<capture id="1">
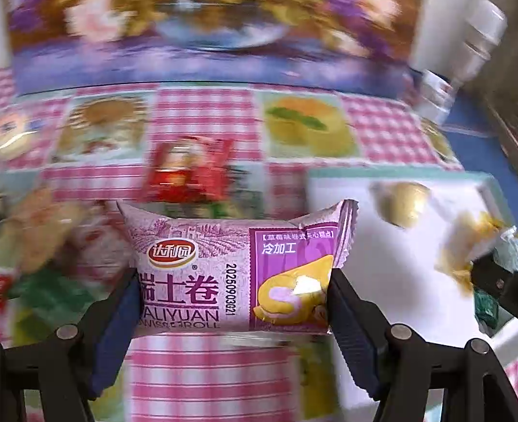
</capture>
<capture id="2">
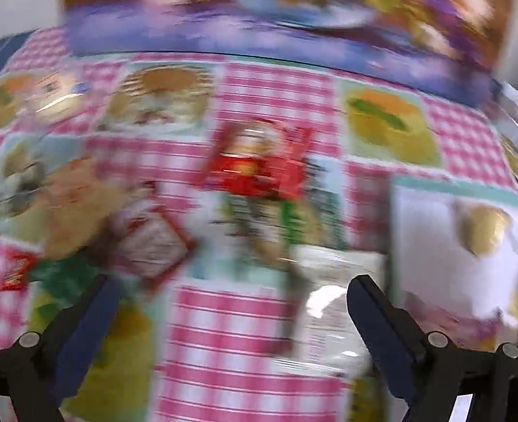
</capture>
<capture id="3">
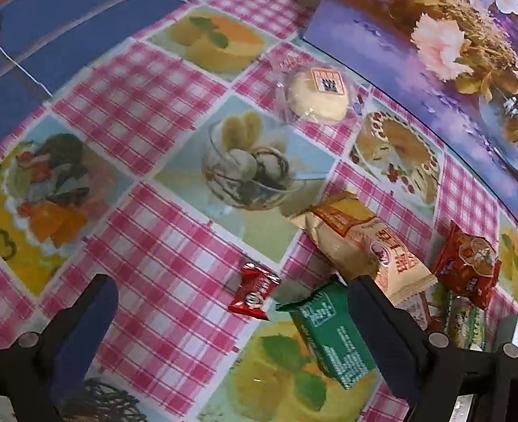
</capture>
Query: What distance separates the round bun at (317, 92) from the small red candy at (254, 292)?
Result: 17.1 cm
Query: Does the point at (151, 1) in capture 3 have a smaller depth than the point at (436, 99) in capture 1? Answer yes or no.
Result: Yes
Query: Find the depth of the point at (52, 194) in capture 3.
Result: 18.8 cm
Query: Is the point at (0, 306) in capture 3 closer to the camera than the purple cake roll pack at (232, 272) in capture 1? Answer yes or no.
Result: No
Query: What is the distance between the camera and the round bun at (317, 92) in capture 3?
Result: 24.0 cm
